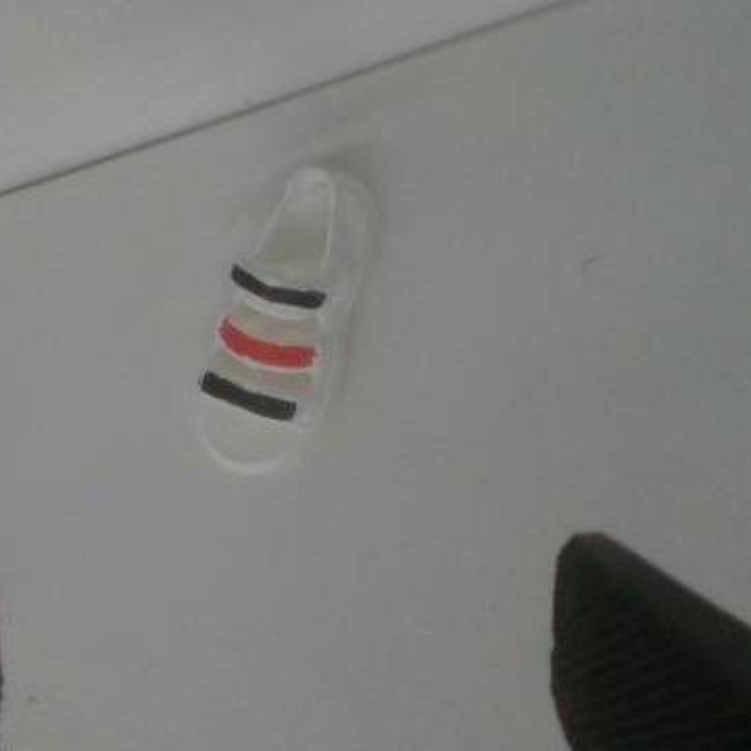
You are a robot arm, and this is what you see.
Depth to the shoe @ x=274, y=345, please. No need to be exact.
Looks like 36 cm.
